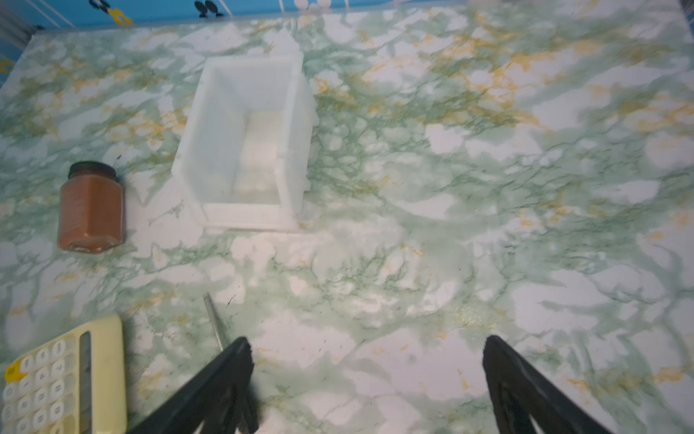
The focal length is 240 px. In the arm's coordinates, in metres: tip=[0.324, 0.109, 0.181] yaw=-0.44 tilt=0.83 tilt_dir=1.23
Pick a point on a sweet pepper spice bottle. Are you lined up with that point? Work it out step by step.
Sweet pepper spice bottle: pixel (90, 226)
Spot straight below the gripper: (375, 322)
Offset right in the picture: about -0.334 m
Offset up in the picture: about 0.098 m
Picture right, in the arm's axes = (cos(yaw), sin(yaw)) = (cos(-0.44), sin(-0.44)) = (0.905, -0.426)
Picture up, in the arm's axes = (-sin(yaw), cos(yaw)) = (0.426, 0.905)
Move = offset right * picture right + offset up * picture up = -0.334 * (0.905, -0.426) + 0.098 * (0.426, 0.905) = (-0.261, 0.231) m
Target = tip + move = (0.324, 0.109) + (-0.261, 0.231) = (0.063, 0.340) m
Distance to move = sqrt((-0.261)^2 + 0.231^2) = 0.349 m
Lined up (within 0.02 m)? 0.349 >= 0.02, so no
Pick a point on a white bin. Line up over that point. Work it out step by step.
White bin: pixel (242, 156)
Spot straight below the gripper: (375, 322)
Offset right in the picture: about -0.175 m
Offset up in the picture: about 0.194 m
Picture right, in the arm's axes = (cos(yaw), sin(yaw)) = (cos(-0.44), sin(-0.44)) = (0.905, -0.426)
Picture up, in the arm's axes = (-sin(yaw), cos(yaw)) = (0.426, 0.905)
Move = offset right * picture right + offset up * picture up = -0.175 * (0.905, -0.426) + 0.194 * (0.426, 0.905) = (-0.076, 0.250) m
Target = tip + move = (0.324, 0.109) + (-0.076, 0.250) = (0.248, 0.359) m
Distance to move = sqrt((-0.076)^2 + 0.250^2) = 0.261 m
Lined up before moving (within 0.02 m)? 0.261 >= 0.02, so no
